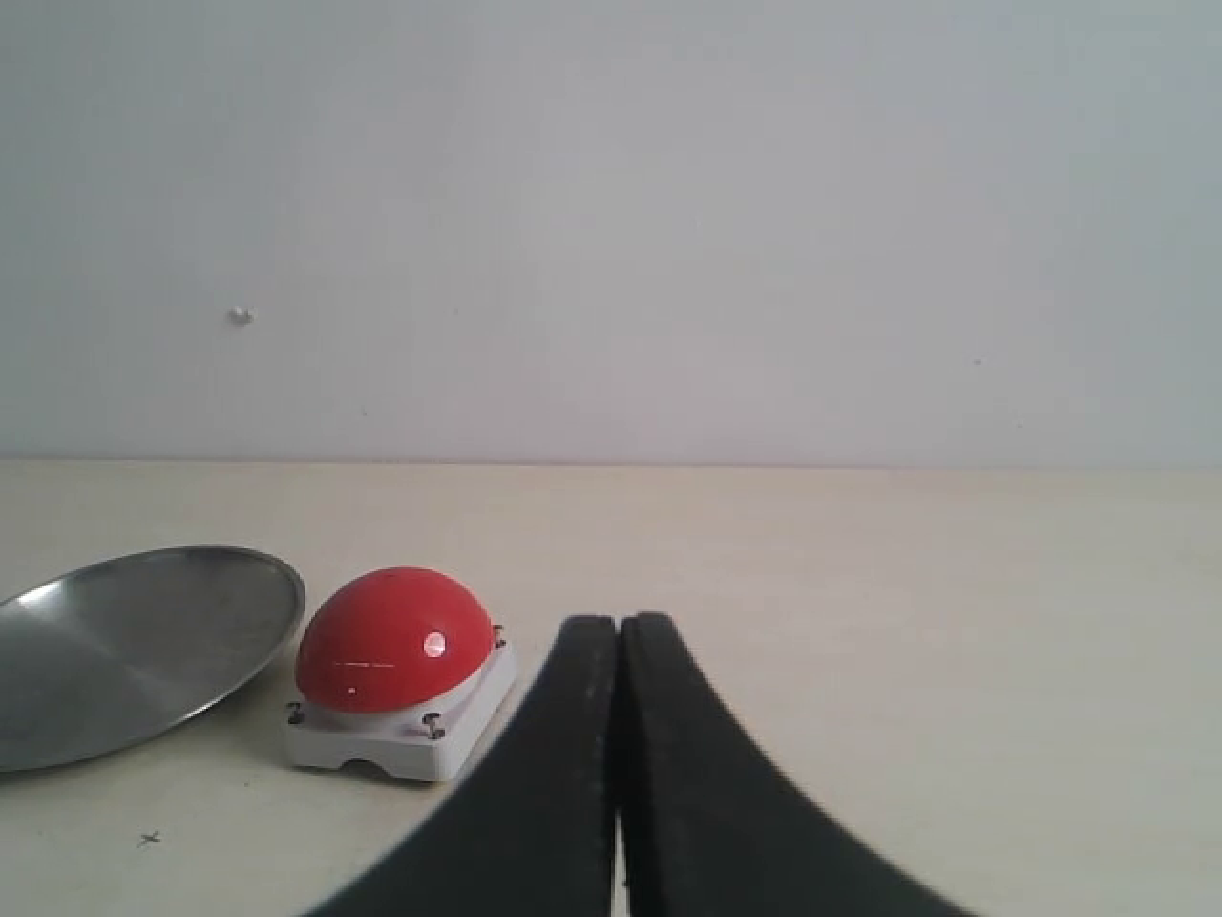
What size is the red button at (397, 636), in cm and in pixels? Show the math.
Real span ≈ 8.8 cm
Edges: (296, 666), (485, 612)
Span in the image = √((485 - 296)² + (666 - 612)²) = 197 px
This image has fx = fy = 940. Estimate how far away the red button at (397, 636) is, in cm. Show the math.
Depth = focal length · real span / span in the image = 940 · 8.8 / 197 = 42.0 cm
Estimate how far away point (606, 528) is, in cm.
63.4
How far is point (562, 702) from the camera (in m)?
0.093
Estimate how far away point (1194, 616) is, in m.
0.500
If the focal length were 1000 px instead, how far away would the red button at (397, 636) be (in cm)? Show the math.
Depth = focal length · real span / span in the image = 1000 · 8.8 / 197 = 44.7 cm
